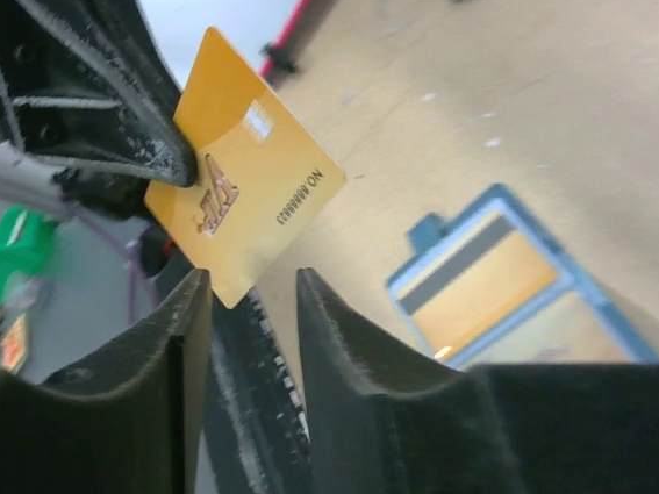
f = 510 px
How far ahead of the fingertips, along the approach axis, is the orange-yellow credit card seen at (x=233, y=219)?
Around 17 mm forward.
